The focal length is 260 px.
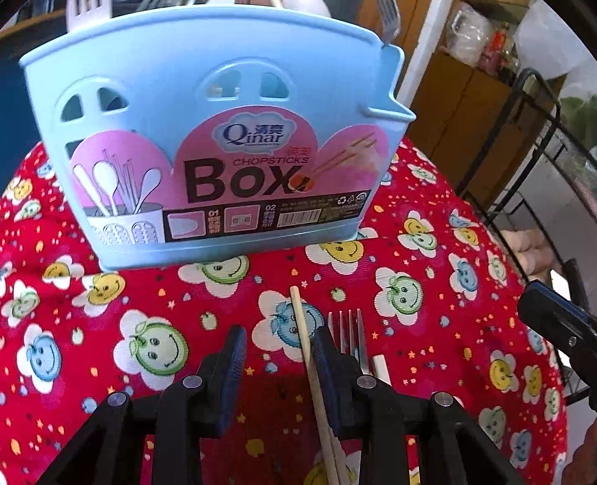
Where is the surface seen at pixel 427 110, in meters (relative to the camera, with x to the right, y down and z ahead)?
(0.566, -0.587, 0.926)

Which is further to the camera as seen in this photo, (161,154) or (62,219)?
(62,219)

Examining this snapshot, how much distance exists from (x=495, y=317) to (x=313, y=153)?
189mm

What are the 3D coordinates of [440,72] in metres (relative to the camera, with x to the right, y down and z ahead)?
(0.614, -0.743, 0.809)

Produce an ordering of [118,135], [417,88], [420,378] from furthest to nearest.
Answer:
[417,88], [420,378], [118,135]

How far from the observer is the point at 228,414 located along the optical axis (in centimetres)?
6.6

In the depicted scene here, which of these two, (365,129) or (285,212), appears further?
(285,212)

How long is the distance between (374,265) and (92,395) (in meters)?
0.179

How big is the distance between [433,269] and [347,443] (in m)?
0.131

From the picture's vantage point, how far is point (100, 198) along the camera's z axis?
0.091 m

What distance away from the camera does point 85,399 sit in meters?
0.076

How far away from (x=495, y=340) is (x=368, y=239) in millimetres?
133

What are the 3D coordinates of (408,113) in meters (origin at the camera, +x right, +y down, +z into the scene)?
(0.064, -0.075, 0.126)

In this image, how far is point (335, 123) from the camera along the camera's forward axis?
0.105 meters

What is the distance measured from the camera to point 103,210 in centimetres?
9.6

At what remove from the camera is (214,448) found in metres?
0.082

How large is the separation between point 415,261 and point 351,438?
13.6 centimetres

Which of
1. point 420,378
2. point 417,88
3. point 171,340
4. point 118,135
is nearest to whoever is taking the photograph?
point 118,135

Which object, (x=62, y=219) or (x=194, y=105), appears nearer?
(x=194, y=105)

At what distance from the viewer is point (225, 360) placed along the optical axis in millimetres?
83

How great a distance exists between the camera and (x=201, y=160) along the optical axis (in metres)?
0.095

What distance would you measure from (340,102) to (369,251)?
0.098m

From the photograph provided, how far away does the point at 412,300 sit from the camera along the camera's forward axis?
0.154m
